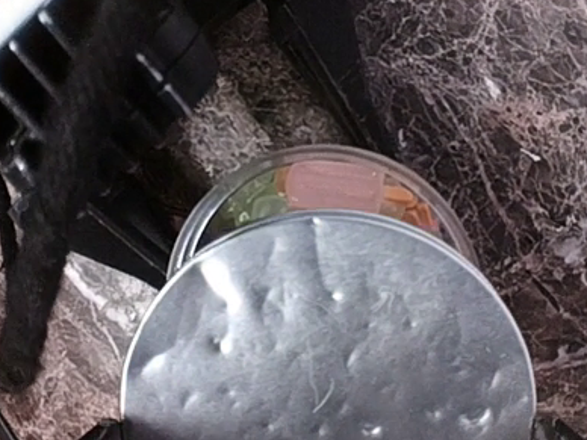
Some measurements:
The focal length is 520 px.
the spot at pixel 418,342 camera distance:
9.3cm
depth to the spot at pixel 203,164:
19.5cm
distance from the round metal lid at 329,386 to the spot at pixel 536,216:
12.4cm
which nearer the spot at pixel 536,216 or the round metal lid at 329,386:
the round metal lid at 329,386
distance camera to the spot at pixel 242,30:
19.4cm
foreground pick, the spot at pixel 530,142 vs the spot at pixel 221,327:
the spot at pixel 221,327
